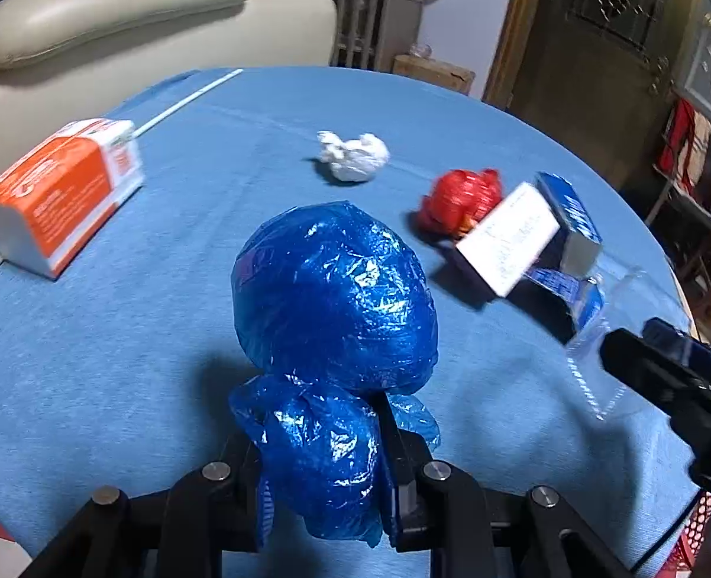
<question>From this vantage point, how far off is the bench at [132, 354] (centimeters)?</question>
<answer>Approx. 18.2 centimeters</answer>
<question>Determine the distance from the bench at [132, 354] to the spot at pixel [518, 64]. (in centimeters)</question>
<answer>Approx. 272.3 centimeters</answer>
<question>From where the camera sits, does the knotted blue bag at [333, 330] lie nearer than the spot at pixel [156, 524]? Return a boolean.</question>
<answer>False</answer>
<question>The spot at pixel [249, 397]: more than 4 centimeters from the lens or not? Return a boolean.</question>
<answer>True</answer>
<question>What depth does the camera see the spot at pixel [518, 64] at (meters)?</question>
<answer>Approx. 1.979 meters</answer>
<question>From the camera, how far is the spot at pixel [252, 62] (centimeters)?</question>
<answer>Approx. 64.5 centimeters</answer>
